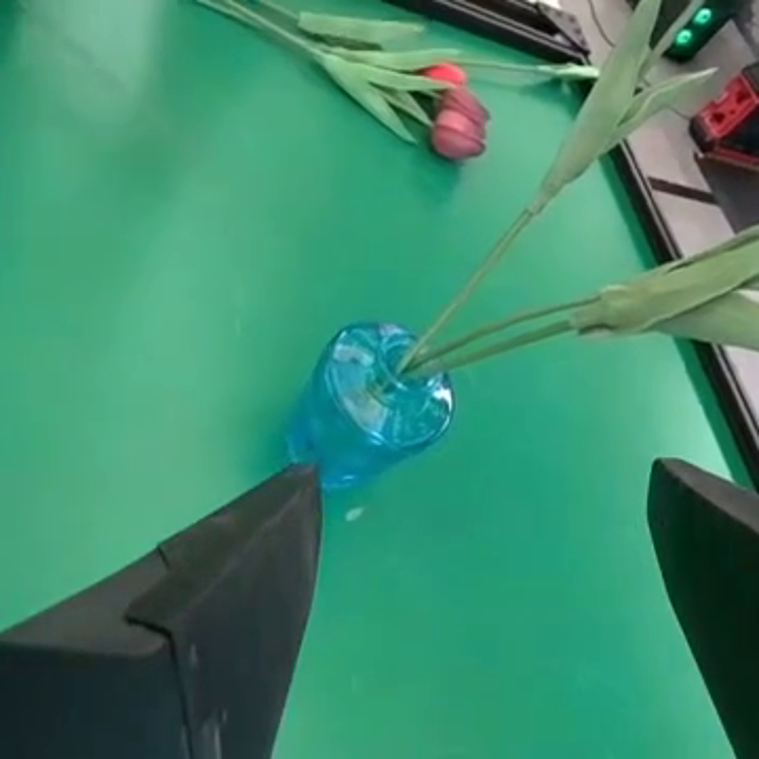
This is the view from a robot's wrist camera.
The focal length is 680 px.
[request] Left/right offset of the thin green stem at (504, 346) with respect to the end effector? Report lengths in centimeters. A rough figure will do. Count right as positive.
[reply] 2
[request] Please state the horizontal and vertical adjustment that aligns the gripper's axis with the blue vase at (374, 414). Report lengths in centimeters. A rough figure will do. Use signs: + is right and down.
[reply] [-4, 7]
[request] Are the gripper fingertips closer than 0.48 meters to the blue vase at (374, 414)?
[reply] Yes
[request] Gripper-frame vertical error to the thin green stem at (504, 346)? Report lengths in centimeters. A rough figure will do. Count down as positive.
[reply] 3
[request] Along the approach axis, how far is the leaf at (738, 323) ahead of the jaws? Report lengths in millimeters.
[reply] 118
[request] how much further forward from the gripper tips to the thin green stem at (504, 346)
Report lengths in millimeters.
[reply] 164
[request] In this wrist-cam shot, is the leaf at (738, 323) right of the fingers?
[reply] Yes
